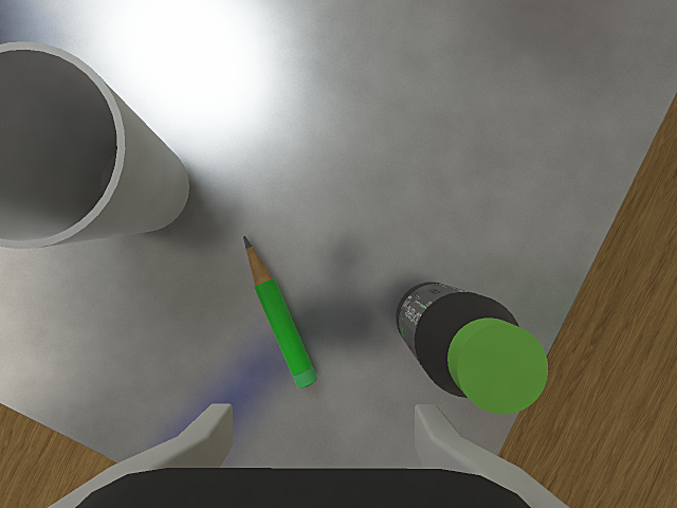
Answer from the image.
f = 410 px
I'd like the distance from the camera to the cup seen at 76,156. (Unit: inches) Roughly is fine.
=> I'd say 9in.
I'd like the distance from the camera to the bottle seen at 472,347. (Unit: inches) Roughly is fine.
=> I'd say 5in.
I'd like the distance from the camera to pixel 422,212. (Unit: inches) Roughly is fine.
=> I'd say 10in.
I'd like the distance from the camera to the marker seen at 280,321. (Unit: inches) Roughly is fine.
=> I'd say 9in.
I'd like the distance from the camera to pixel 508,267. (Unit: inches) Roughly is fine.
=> I'd say 10in.
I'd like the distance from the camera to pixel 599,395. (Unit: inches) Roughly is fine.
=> I'd say 43in.
